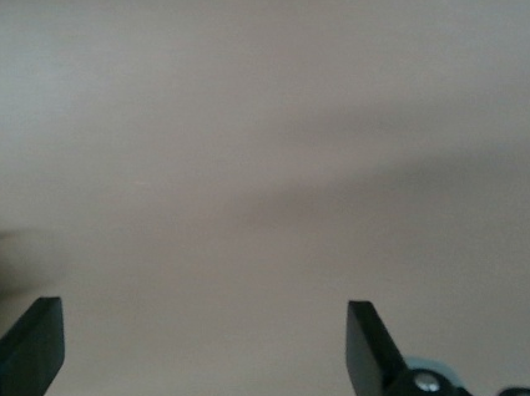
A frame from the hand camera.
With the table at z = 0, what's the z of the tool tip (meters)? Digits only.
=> 0.341
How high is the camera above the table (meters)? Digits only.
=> 0.497
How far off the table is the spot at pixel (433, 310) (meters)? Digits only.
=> 0.000
